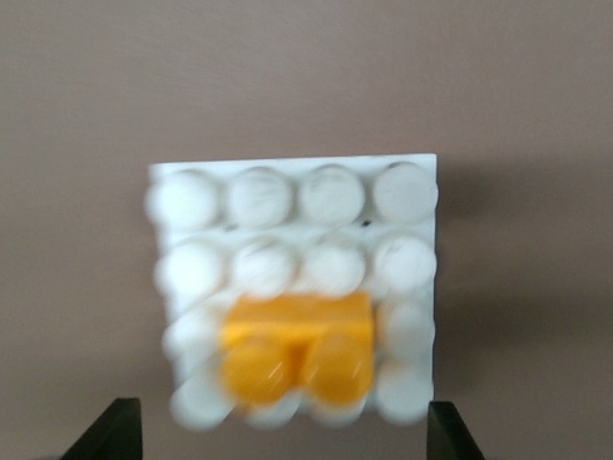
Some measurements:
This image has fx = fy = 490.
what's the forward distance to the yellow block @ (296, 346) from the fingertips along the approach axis 3.7cm
